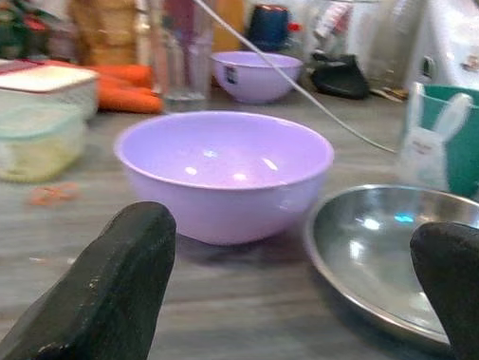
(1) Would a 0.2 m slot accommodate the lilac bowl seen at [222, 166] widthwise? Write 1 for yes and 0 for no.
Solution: 1
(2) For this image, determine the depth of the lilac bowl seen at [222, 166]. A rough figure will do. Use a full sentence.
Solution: In camera coordinates, the lilac bowl seen at [222, 166] has a depth of 0.31 m.
